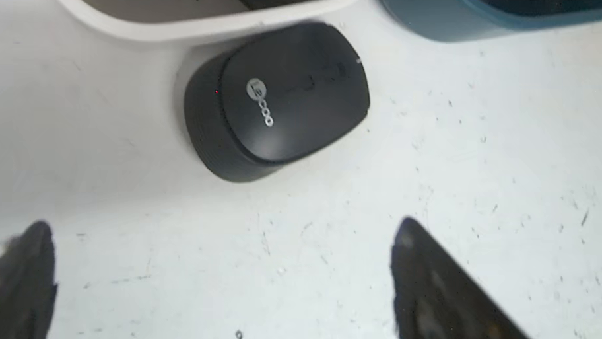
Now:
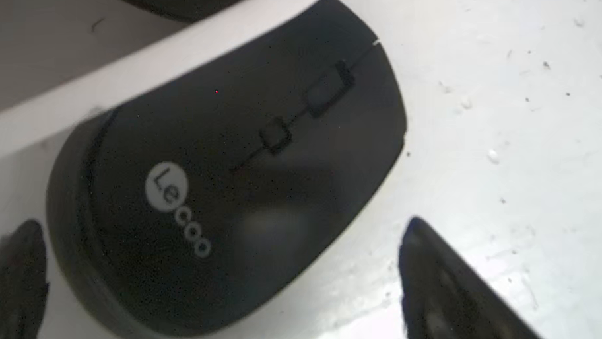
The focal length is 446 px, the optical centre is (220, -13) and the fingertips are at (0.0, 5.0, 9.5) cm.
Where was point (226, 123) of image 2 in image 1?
[286, 70]
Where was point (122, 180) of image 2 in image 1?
[237, 79]
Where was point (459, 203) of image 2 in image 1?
[392, 164]
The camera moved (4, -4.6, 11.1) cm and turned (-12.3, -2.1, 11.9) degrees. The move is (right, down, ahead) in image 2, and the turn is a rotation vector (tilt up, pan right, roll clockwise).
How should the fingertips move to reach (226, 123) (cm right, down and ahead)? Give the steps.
Same point in image 1: (286, 70)
Lens distortion: small
Corrected for the turn = (286, 70) rotated by (12.3, 2.1, -11.9) degrees = (308, -43)
Parallax in y = -43 - 123 = -166 px
Pixels from centre = -43 - (-13) = -30 px
Depth = (focal length * move down - pixels from centre * move ahead) / parallax = (446 * (-4.6) - (-30) * 11.1) / (-166) = (-2051.6 - (-333)) / (-166) = -1718.6 / (-166) = 10.4 cm
Right of the camera: about 0.2 cm
Down from the camera: about 3.0 cm
Offset = (right, down, depth) - fingertips = (0.2, 3.0, 10.4) - (0.0, 5.0, 9.5) = (0.2, -2.0, 0.9) cm
Between the fingers? no
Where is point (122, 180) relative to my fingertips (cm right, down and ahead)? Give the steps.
Same point in image 1: (237, 79)
Lens distortion: small
Corrected for the turn = (237, 79) rotated by (12.3, 2.1, -11.9) degrees = (261, -24)
Parallax in y = -24 - 180 = -204 px
Pixels from centre = -24 - (-13) = -11 px
Depth = (focal length * move down - pixels from centre * move ahead) / parallax = (446 * (-4.6) - (-11) * 11.1) / (-204) = (-2051.6 - (-122.1)) / (-204) = -1929.5 / (-204) = 9.5 cm
Right of the camera: about -2.1 cm
Down from the camera: about 3.9 cm
Offset = (right, down, depth) - fingertips = (-2.1, 3.9, 9.5) - (0.0, 5.0, 9.5) = (-2.1, -1.1, 0.0) cm
Between the fingers? maybe
